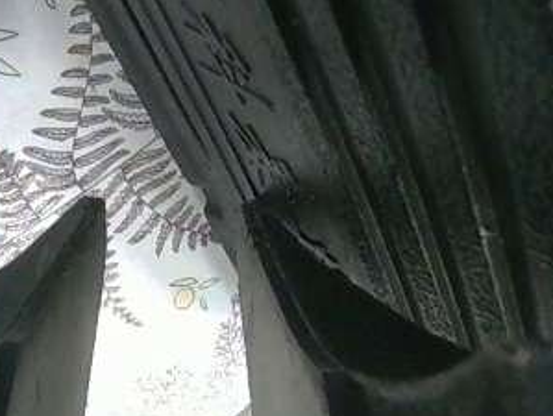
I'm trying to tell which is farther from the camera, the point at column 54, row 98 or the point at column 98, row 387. point at column 98, row 387
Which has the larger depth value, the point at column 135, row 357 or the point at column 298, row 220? point at column 135, row 357
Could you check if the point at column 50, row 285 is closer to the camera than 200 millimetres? Yes
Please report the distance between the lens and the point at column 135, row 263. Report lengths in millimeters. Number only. 198
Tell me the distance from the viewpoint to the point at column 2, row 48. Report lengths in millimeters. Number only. 151
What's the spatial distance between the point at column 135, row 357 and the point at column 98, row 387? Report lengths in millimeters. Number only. 13
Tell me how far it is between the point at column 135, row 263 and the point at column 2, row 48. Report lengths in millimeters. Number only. 72
